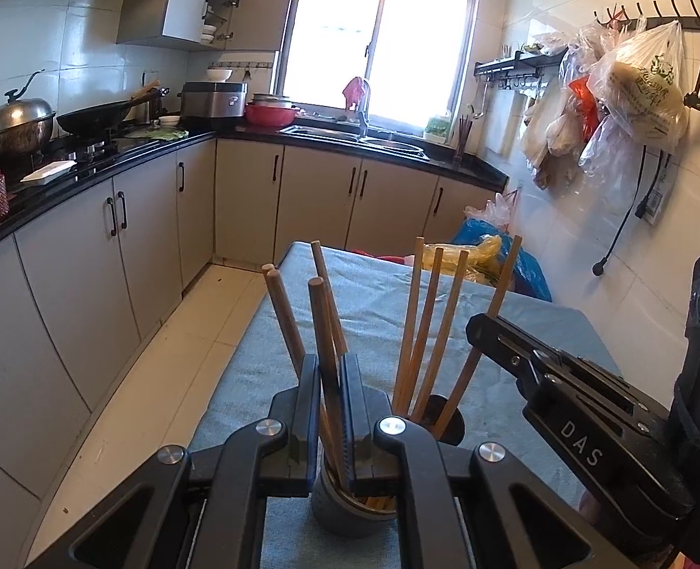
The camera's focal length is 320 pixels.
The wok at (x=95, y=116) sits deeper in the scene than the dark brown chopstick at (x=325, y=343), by 60.7 cm.
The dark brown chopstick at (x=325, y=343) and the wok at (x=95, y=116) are 120.7 cm apart.
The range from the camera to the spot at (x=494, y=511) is 4.8 cm.
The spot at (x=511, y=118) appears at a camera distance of 127.2 cm.
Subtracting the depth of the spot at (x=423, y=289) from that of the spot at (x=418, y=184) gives 87.3 cm.
